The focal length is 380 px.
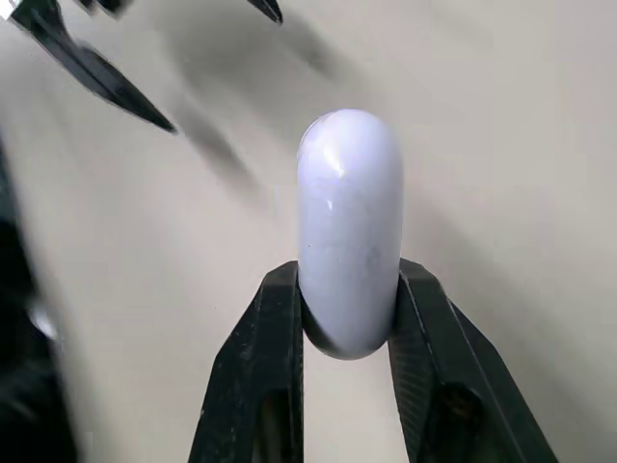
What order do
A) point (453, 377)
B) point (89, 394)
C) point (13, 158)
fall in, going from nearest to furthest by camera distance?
1. point (453, 377)
2. point (89, 394)
3. point (13, 158)

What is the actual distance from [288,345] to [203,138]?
0.20m

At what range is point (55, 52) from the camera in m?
0.17

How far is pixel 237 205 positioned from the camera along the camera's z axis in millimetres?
214

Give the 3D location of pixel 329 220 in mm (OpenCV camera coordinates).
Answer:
(4, -2, 69)

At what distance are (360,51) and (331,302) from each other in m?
0.20

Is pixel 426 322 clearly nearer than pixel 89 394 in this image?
Yes

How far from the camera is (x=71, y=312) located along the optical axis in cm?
23.3

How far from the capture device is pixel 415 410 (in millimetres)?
65

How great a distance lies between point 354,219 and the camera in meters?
0.07

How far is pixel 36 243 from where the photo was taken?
0.26 meters

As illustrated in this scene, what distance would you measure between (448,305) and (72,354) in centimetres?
23.5

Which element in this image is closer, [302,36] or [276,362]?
[276,362]

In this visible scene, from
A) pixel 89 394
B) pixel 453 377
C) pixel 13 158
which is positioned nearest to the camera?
pixel 453 377

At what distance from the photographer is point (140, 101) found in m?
0.18

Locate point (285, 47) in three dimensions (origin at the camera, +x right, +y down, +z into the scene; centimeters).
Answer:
(-1.5, -11.7, 23.8)

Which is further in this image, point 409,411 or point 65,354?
point 65,354

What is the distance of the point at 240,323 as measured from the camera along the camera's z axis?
0.07 meters

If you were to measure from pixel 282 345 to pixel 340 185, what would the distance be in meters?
0.03

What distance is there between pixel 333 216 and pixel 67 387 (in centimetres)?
22.7

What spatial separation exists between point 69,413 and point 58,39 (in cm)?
19.6

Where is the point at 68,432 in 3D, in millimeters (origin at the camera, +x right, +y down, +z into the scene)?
(-133, 111, 207)

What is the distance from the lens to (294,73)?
0.23 meters
